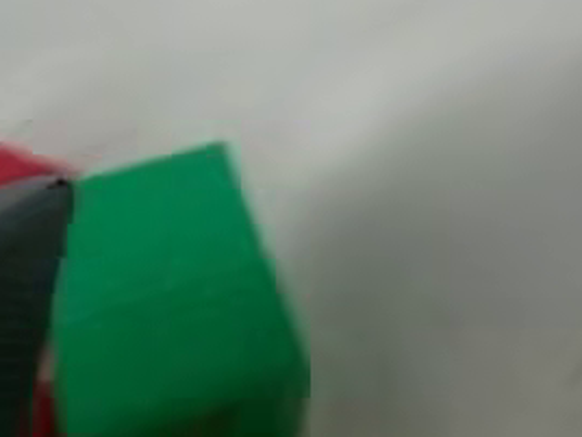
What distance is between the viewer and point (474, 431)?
137 millimetres

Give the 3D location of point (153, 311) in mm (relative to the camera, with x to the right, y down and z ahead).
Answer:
(-20, 13, 126)

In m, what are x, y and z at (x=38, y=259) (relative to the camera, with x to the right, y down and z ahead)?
(-0.026, 0.004, 0.088)

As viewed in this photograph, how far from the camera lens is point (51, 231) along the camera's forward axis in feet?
0.30

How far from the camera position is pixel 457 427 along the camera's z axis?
0.451ft

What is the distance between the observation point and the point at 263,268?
0.13 meters

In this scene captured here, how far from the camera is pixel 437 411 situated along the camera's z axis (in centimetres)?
14.0

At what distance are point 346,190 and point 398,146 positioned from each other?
0.02 m

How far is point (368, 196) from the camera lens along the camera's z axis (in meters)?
0.17

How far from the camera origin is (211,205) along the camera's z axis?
13.9 centimetres

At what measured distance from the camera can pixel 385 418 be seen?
0.459 feet

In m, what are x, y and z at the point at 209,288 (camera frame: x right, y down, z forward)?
(-0.012, 0.010, 0.129)

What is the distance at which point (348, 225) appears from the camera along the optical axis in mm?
168
